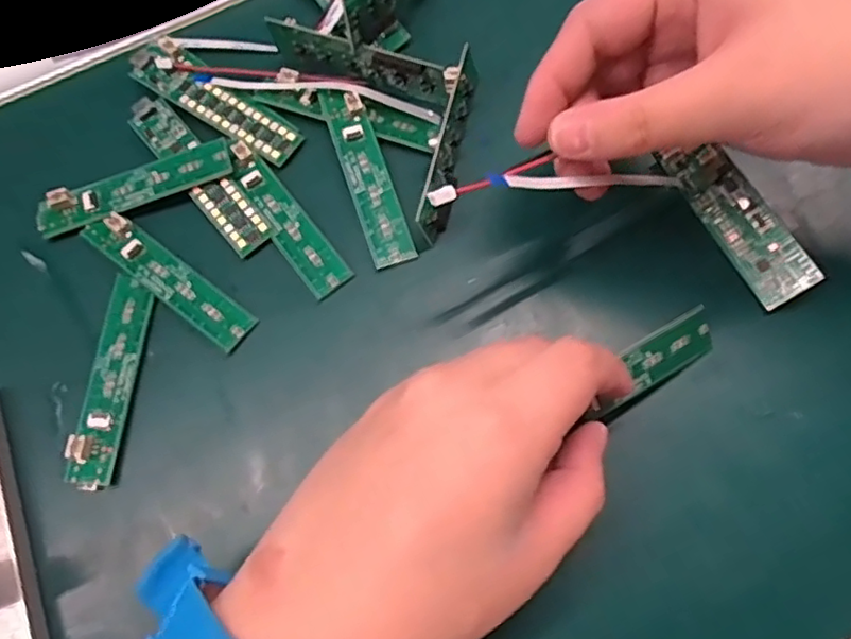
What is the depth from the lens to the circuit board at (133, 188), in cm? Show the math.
Edges: (35, 220), (230, 151)
Real span across the view ≈ 8.5 cm
Apparent span = √((230 − 35)² + (220 − 151)²) = 207 px
Focal length ≈ 660 px
Distance = focal length × real span / apparent span = 660 × 8.5 / 207 = 27.1 cm
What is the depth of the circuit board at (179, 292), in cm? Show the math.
Edges: (94, 221), (243, 338)
Real span across the view ≈ 7.5 cm
Apparent span = √((243 − 94)² + (338 − 221)²) = 189 px
Distance = focal length × real span / apparent span = 660 × 7.5 / 189 = 26.2 cm
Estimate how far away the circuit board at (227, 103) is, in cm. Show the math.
Edges: (137, 51), (295, 150)
Real span across the view ≈ 8.1 cm
Apparent span = √((295 − 137)² + (150 − 51)²) = 186 px
Distance = focal length × real span / apparent span = 660 × 8.1 / 186 = 28.7 cm
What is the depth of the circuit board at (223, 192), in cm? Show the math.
Edges: (137, 100), (260, 246)
Real span across the view ≈ 8.0 cm
Apparent span = √((260 − 137)² + (246 − 100)²) = 191 px
Distance = focal length × real span / apparent span = 660 × 8.0 / 191 = 27.6 cm
